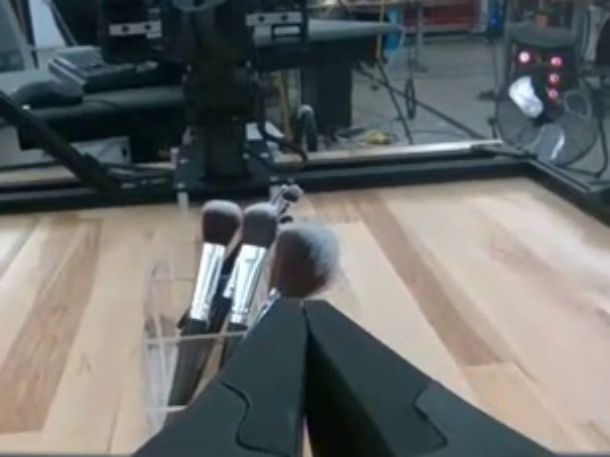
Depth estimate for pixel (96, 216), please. Depth: 69.6 centimetres.
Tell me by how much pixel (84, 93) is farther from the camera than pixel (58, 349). Pixel (84, 93) is farther by 58.5 centimetres.
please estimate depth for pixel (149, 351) About 43.8 centimetres from the camera.
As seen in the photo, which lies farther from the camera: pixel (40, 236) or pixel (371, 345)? I'd go with pixel (40, 236).
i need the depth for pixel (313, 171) Estimated at 80.0 centimetres.
